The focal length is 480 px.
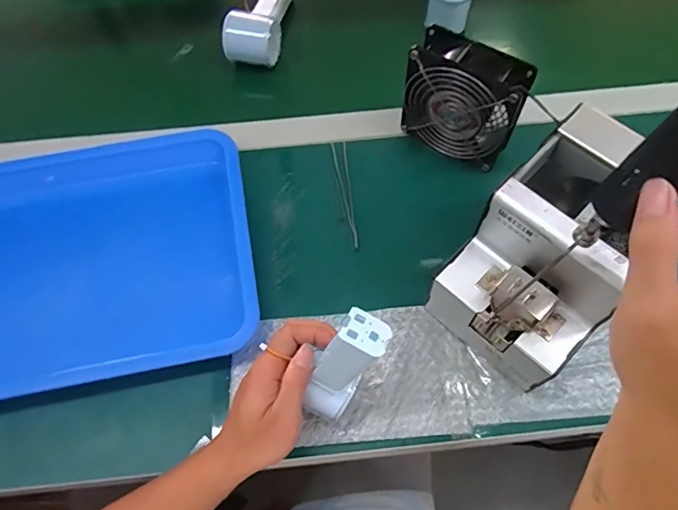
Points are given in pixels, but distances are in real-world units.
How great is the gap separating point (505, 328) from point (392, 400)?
0.122 m

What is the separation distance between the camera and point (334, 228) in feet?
1.724

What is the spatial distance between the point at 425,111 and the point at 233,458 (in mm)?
391

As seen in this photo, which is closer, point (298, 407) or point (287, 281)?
point (298, 407)

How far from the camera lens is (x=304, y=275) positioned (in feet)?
1.666

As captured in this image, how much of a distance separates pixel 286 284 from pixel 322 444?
0.164 meters

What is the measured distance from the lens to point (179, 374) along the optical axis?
1.501ft

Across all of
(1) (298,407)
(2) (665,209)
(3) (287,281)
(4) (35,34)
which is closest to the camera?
(2) (665,209)

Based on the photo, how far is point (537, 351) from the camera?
38.2 centimetres

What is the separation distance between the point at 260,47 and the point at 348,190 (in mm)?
218

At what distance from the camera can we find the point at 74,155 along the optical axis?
55.3 cm

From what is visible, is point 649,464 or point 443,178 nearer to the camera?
point 649,464

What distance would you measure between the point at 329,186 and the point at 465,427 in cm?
29.0

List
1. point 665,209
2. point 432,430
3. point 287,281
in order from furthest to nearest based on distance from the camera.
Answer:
point 287,281 → point 432,430 → point 665,209

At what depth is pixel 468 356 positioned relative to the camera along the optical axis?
0.458 meters

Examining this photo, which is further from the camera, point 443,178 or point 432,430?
point 443,178

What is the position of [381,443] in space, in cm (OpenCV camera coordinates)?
(3.8, 16.9, 42.2)

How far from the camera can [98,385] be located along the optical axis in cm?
45.2

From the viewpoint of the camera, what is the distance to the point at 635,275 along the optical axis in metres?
0.222

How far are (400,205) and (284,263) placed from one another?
14.1 cm

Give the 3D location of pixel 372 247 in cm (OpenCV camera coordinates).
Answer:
(3.5, -0.7, 51.4)

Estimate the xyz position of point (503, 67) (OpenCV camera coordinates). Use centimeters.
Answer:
(15.4, -17.4, 46.4)

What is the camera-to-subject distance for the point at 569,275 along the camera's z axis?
39.3 cm
